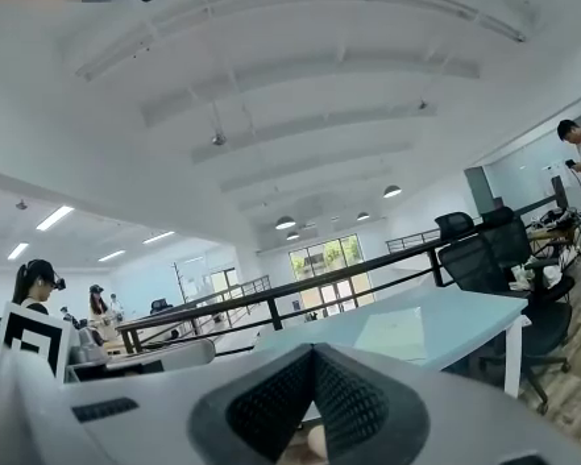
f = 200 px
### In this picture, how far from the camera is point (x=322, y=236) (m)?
Looks like 7.37 m.

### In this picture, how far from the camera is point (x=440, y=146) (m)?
Looks like 4.04 m.

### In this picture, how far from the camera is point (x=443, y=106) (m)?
Looks like 3.44 m.

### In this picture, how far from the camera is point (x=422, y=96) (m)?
Looks like 3.14 m.

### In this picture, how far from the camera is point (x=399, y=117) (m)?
Looks like 3.65 m.

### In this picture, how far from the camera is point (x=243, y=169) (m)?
Looks like 4.77 m.

